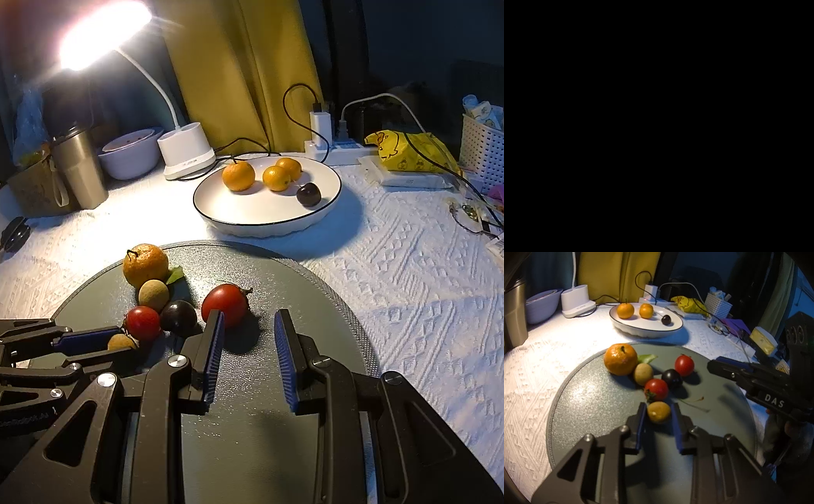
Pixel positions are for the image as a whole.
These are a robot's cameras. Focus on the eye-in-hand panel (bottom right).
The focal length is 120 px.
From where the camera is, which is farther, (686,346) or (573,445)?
(686,346)

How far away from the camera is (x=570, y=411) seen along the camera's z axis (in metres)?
0.10

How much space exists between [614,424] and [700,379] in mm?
147

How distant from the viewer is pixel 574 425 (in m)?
0.10

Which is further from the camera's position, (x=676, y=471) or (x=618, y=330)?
(x=618, y=330)

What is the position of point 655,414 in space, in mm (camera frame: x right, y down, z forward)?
(-3, 35, 110)

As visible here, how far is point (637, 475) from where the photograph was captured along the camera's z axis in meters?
0.08

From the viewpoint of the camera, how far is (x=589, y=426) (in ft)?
0.33

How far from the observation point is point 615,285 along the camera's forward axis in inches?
11.53

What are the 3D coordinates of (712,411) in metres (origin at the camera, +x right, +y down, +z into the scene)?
(0.077, 0.048, 0.151)

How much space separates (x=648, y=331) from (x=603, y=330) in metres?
0.10

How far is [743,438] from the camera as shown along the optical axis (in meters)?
0.13

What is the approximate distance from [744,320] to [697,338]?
0.86 m

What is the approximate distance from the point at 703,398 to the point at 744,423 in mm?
90

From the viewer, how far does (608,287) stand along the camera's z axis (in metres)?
0.29

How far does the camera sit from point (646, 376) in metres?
0.14

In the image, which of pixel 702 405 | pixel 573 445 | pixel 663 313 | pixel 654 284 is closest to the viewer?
pixel 573 445
